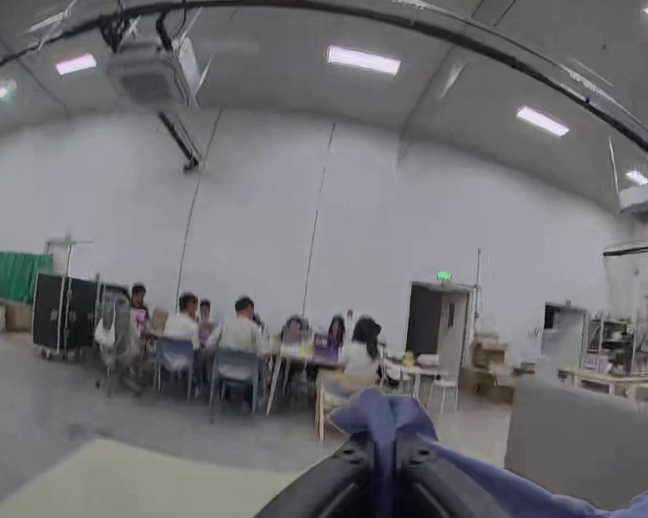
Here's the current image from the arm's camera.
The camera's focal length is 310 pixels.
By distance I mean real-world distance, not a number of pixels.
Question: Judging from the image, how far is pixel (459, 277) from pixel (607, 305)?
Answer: 5.52 meters

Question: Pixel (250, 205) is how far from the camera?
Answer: 6.30 meters

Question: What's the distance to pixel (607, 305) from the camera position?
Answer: 6.62 meters

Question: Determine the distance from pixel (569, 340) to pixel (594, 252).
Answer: 2.80 meters

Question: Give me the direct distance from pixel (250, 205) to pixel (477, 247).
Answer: 5.00 meters

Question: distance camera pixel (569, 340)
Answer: 6.71 meters

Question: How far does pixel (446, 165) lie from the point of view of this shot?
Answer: 6.78 meters

